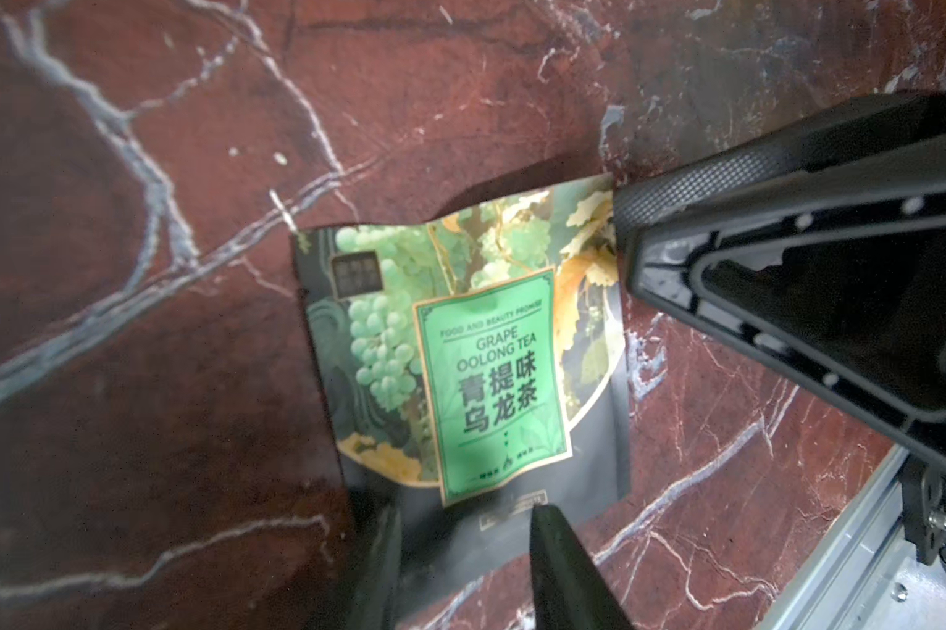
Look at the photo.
Query: How far forward along the gripper's pointing direction does the green-and-gold tea bag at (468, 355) sit relative to the gripper's fingertips, in cm?
Result: 1.7 cm
Query: Report the green-and-gold tea bag's offset above or below the gripper's aim line in the tool frame.
A) 3.2 cm up
B) 3.2 cm down
Result: A
Query: Which side of the fingers is the green-and-gold tea bag on, and how far over, in cm?
Result: 0.1 cm to the right
